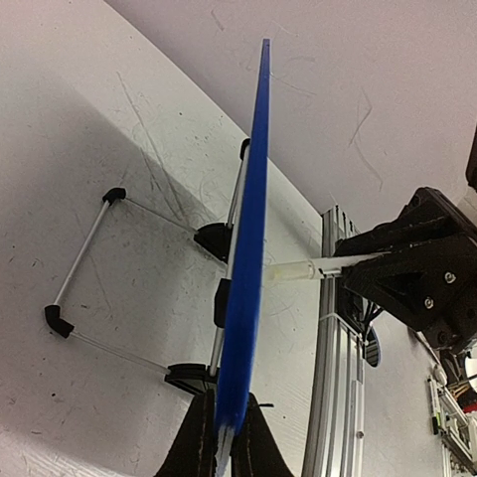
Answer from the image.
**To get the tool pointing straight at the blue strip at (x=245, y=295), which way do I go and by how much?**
Right 0.1 inches, then up 2.0 inches.

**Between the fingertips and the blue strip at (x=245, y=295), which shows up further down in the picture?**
The fingertips.

